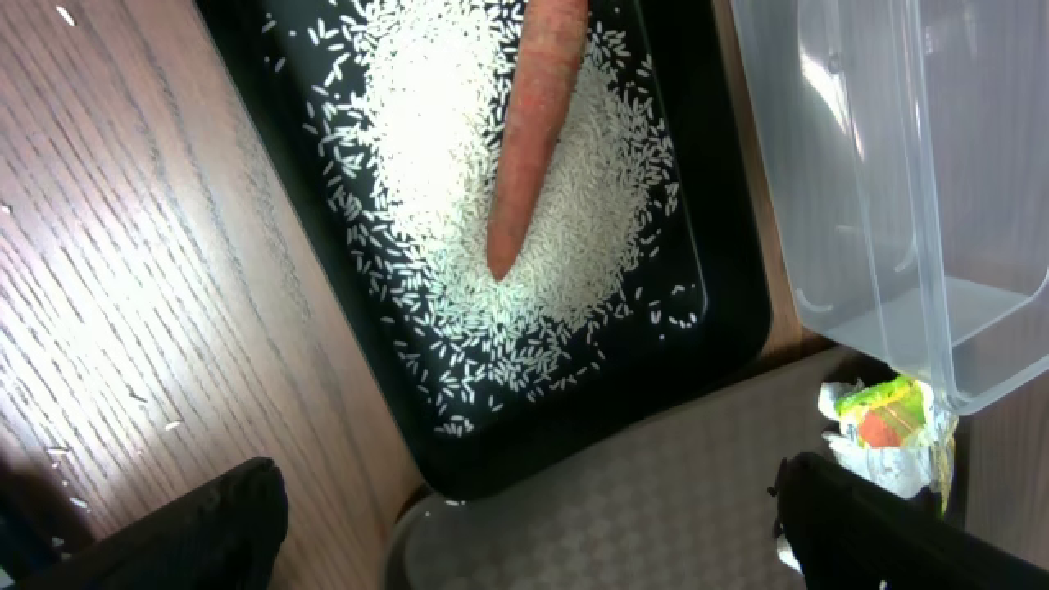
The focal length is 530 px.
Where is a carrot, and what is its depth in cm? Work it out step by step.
Location: (551, 48)
Edge pixels: (505, 133), (555, 142)
Apparent size = sqrt((555 - 505)^2 + (142 - 133)^2) = 51 px
Physical size: about 2.2 cm
Distance from the camera = focal length * physical size / apparent size = 530 * 2.2 / 51 = 22.9 cm
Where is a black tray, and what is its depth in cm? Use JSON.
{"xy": [661, 371], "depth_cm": 29.3}
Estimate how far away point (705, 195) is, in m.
0.273
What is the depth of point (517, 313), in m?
0.268
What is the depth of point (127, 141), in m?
0.206
